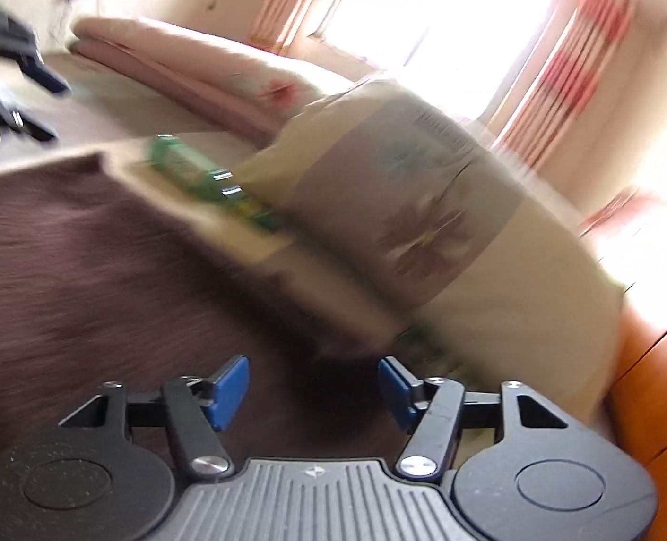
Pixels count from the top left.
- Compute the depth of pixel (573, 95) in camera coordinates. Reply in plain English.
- Pixel (573, 95) appears at a camera distance of 163cm.
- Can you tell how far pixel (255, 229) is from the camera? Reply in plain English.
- Pixel (255, 229) sits 45cm from the camera.
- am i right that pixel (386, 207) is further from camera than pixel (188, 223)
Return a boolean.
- True
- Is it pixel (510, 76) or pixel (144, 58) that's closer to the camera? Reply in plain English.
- Comparing pixel (510, 76) and pixel (144, 58), the smaller distance from the camera belongs to pixel (144, 58).
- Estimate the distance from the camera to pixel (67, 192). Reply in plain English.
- Pixel (67, 192) has a depth from the camera of 27cm.
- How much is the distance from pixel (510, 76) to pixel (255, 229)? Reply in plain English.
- From pixel (510, 76) to pixel (255, 229) it is 228cm.
